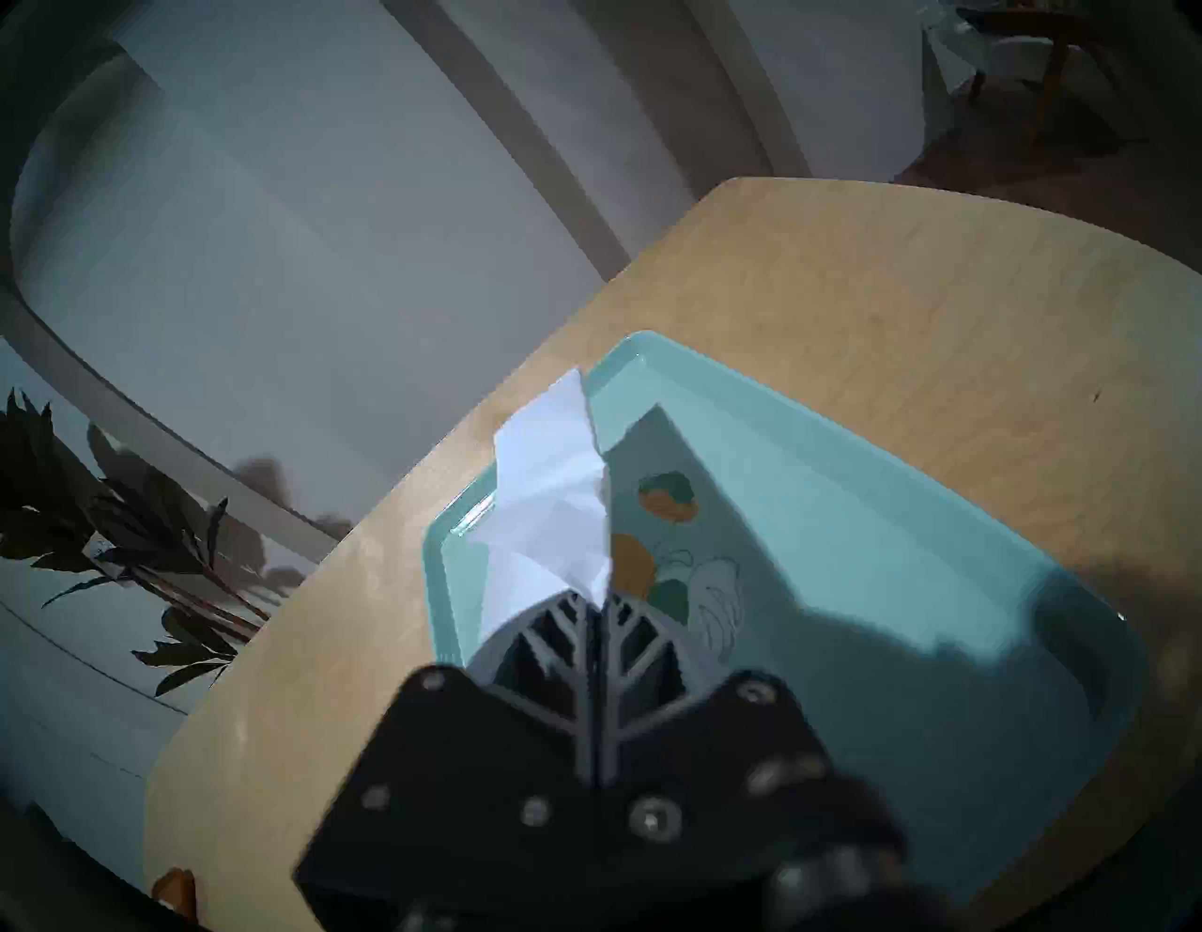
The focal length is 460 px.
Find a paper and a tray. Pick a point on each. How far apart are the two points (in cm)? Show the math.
Paper: pixel (544, 532), depth: about 15.3 cm
Tray: pixel (953, 668), depth: about 13.2 cm
Gap across the image: about 14.3 cm
Depth gap = 15.3 - 13.2 = 2.1 cm
Distance = sqrt(gap across the image^2 + depth gap^2) = sqrt(14.3^2 + 2.1^2) = 14.5 cm
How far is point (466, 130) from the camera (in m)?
1.040
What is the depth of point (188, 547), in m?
1.165
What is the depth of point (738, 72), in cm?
128.2
